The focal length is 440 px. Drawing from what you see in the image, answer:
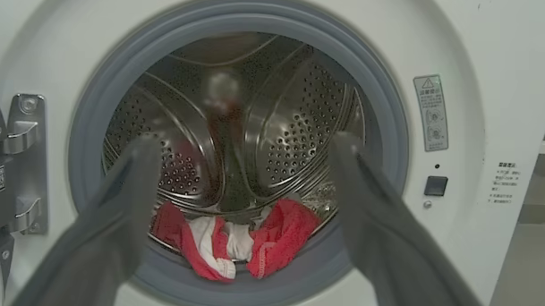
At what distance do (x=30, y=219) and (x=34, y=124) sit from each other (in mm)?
86

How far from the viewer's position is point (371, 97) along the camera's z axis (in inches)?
16.34

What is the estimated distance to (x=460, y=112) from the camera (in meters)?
0.416

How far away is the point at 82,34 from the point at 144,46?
5.3 centimetres

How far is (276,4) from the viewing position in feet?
1.193

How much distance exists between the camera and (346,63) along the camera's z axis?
0.392 meters

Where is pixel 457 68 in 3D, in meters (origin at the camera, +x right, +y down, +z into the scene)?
(0.167, -0.077, 0.397)

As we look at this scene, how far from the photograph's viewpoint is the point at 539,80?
399 millimetres

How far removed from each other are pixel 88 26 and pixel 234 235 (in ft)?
0.963

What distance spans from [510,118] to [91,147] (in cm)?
38.6

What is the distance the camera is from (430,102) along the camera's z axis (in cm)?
41.3

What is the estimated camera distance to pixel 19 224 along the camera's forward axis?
361 millimetres

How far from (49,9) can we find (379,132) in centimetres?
32.0

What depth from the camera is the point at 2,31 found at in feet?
1.047

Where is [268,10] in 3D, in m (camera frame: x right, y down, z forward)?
(-0.004, -0.123, 0.364)

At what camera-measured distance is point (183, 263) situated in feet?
1.611

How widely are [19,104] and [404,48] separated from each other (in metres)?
0.340

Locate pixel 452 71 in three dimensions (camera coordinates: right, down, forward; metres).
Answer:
(0.162, -0.075, 0.399)
